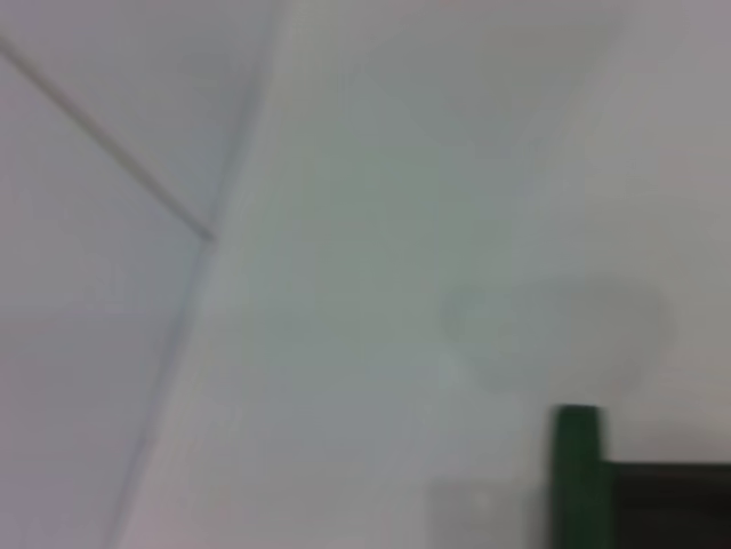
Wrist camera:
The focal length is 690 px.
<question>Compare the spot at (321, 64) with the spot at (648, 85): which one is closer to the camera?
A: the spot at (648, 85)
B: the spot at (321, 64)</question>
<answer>A: the spot at (648, 85)</answer>
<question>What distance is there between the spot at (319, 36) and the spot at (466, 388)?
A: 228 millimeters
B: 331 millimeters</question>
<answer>B: 331 millimeters</answer>
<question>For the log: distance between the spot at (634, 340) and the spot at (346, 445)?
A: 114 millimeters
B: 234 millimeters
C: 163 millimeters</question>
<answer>C: 163 millimeters</answer>
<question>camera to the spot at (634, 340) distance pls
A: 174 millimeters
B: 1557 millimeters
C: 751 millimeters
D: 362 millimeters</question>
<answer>D: 362 millimeters</answer>
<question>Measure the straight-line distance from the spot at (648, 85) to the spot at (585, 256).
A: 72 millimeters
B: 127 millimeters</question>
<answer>B: 127 millimeters</answer>
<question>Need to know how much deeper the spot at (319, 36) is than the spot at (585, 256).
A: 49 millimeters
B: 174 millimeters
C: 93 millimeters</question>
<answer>B: 174 millimeters</answer>
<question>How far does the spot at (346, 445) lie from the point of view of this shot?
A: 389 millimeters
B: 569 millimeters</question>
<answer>A: 389 millimeters</answer>
